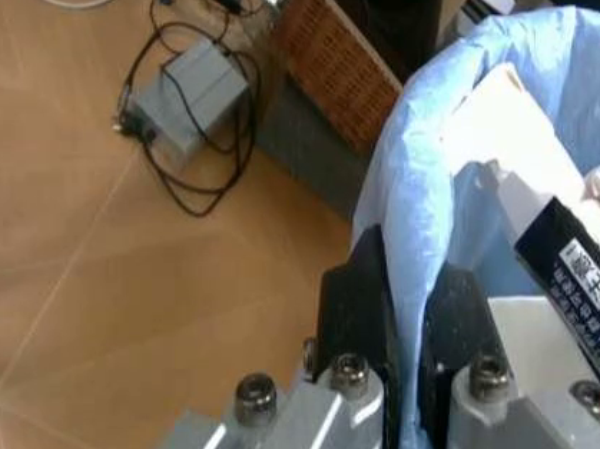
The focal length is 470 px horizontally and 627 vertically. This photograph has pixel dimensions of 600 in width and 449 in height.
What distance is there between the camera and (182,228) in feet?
3.002

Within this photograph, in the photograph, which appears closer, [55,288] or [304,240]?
[55,288]

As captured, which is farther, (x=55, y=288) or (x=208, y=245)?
(x=208, y=245)

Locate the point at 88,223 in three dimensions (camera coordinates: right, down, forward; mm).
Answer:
(-357, 0, 832)

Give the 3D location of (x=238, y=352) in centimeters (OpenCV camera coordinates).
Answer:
(-11.1, 17.6, 85.7)

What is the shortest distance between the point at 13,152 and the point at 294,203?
0.525m

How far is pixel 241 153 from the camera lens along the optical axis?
106.3 centimetres

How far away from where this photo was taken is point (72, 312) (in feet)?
2.488

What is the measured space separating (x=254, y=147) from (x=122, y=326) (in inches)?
17.32

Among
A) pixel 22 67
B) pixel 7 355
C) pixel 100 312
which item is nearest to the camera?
pixel 7 355

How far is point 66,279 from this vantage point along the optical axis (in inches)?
30.56

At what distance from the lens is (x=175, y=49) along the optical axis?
109.6cm

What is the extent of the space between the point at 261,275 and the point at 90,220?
0.311m

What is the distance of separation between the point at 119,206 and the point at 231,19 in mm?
539

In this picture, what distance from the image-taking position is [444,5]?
4.184 feet

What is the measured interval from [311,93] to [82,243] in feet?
1.685

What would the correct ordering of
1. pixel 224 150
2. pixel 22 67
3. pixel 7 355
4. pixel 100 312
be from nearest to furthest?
pixel 7 355 → pixel 100 312 → pixel 22 67 → pixel 224 150

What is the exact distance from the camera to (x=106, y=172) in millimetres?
888

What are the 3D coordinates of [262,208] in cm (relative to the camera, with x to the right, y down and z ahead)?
(-7.8, -2.6, 102.7)

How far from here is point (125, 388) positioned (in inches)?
29.40

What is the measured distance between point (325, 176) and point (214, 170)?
25.3 cm

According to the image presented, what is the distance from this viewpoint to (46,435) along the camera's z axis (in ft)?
2.208

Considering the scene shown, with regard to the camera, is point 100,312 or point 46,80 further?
point 46,80
